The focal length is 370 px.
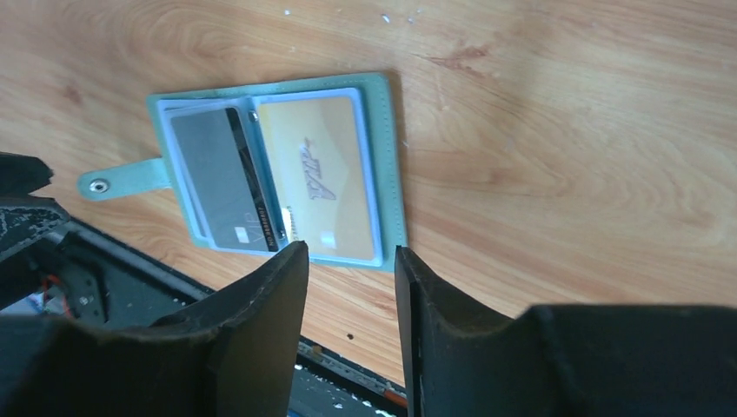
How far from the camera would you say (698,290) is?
15.3cm

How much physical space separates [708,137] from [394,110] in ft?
0.383

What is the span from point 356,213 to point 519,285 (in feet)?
0.290

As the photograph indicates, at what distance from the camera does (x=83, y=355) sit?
0.036 m

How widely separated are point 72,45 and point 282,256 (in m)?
0.227

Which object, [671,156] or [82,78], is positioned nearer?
[671,156]

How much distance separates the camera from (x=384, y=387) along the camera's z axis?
10.39 inches

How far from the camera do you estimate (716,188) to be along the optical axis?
0.136m

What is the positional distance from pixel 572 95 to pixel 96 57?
0.268 meters

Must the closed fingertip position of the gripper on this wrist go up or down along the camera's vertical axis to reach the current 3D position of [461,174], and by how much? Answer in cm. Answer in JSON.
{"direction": "up", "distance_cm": 3.3}

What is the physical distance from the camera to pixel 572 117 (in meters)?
0.145

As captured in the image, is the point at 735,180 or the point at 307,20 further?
the point at 307,20

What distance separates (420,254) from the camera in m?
0.198

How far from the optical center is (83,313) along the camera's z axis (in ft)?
1.219

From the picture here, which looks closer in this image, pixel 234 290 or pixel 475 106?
pixel 234 290

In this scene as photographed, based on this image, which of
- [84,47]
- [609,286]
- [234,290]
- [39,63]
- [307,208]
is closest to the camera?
[234,290]

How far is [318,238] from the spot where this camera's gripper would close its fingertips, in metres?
0.063

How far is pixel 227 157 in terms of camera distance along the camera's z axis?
0.681 feet

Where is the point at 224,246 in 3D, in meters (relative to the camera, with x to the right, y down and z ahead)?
(-0.090, 0.026, 0.240)

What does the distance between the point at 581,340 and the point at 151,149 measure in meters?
0.272

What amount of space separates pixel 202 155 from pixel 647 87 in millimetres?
213

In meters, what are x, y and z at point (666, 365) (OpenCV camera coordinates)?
(0.025, 0.013, 0.031)

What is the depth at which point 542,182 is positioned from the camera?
15.9 centimetres

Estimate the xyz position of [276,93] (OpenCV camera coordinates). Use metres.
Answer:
(-0.044, -0.056, 0.186)

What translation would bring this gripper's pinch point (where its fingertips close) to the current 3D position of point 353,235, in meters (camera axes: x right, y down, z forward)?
(0.000, -0.002, 0.050)

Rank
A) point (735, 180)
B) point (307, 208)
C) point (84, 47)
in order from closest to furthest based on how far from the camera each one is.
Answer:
point (735, 180), point (307, 208), point (84, 47)

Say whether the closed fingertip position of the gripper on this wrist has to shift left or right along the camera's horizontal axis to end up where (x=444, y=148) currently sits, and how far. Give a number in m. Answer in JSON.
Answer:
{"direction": "right", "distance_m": 0.042}
